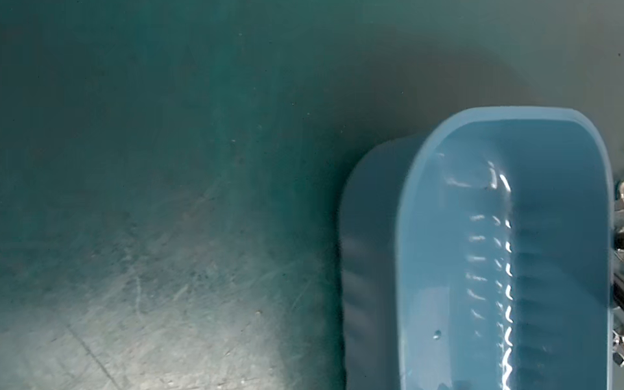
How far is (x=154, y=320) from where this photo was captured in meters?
0.179

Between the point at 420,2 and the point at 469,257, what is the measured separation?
0.471 feet

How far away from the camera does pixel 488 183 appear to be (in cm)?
27.0

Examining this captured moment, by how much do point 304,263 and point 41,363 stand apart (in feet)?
0.354

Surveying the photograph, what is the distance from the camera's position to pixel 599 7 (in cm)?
33.4

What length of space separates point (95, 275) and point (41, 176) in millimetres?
37

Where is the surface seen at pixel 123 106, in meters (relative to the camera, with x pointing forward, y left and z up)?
(0.172, 0.070, 0.031)

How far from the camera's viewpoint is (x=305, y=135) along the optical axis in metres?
0.209

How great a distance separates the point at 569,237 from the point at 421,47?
5.60 inches

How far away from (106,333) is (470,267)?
0.200 metres

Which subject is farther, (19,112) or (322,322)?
(322,322)

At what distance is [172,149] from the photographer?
181 mm

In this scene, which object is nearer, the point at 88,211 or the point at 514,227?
the point at 88,211

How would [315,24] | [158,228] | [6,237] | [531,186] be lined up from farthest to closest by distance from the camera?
[531,186] > [315,24] > [158,228] > [6,237]

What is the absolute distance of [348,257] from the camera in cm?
20.6

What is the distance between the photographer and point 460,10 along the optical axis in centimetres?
25.7

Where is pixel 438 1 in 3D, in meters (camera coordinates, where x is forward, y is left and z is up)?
(0.248, -0.073, 0.103)

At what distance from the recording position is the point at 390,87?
23.3cm

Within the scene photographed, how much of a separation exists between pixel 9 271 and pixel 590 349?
0.982 feet

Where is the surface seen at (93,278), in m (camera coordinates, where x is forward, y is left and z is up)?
(0.169, 0.080, -0.029)

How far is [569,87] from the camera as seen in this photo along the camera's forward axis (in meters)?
0.317

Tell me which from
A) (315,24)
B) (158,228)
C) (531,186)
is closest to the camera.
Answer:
(158,228)

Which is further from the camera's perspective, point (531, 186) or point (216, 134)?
point (531, 186)
